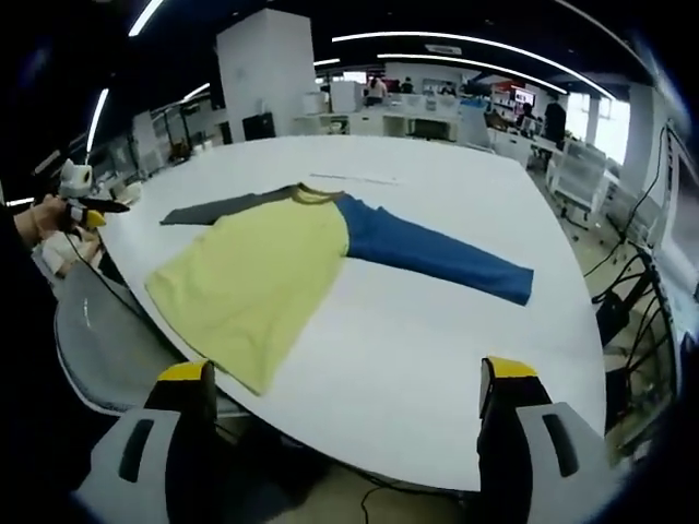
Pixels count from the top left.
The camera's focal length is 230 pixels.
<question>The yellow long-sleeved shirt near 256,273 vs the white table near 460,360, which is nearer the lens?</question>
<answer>The white table</answer>
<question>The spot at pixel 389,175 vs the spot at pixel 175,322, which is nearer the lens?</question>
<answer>The spot at pixel 175,322</answer>
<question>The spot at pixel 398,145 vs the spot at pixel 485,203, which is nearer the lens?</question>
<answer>The spot at pixel 485,203</answer>
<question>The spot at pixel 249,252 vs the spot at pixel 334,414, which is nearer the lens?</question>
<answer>The spot at pixel 334,414</answer>
